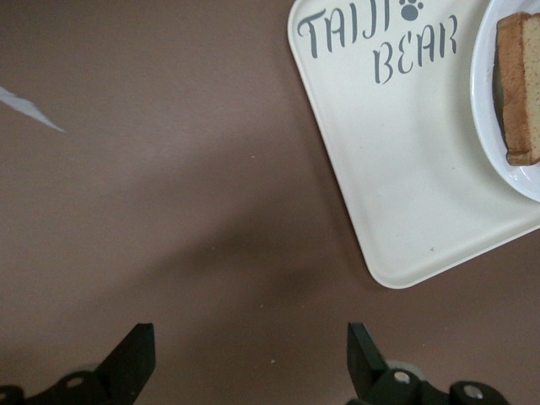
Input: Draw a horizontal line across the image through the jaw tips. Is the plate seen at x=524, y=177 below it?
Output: no
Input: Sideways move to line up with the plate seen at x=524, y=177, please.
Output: right by 9.0 in
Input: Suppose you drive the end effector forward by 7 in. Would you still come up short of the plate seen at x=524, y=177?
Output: no
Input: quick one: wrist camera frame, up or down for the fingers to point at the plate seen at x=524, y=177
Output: up
